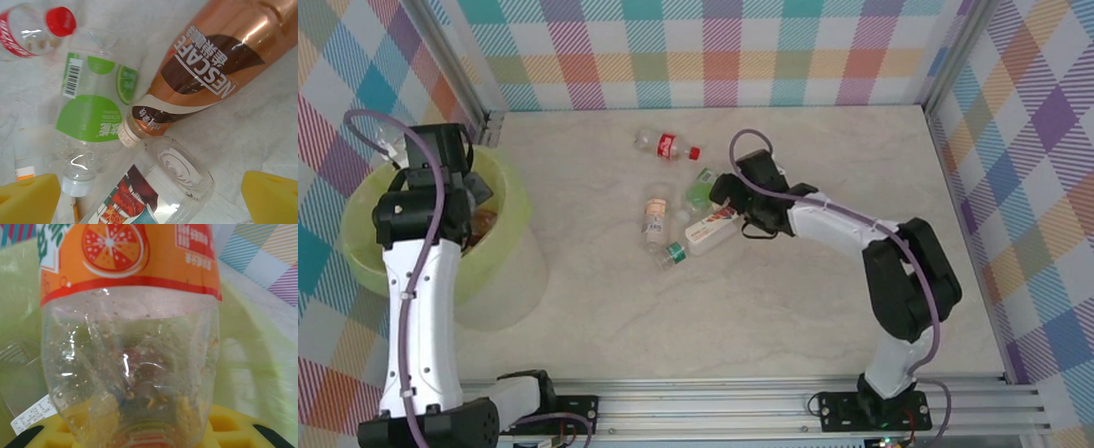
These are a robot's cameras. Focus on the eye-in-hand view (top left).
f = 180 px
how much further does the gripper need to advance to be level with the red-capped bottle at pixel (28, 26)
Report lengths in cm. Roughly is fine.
17cm
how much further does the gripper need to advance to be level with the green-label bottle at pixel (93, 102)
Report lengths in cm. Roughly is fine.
7cm
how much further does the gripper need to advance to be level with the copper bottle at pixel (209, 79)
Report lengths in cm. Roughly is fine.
4cm
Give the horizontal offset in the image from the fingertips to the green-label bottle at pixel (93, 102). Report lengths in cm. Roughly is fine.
5cm to the left
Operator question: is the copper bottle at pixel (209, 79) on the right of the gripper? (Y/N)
Y
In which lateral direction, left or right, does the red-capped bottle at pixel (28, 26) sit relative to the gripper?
Left
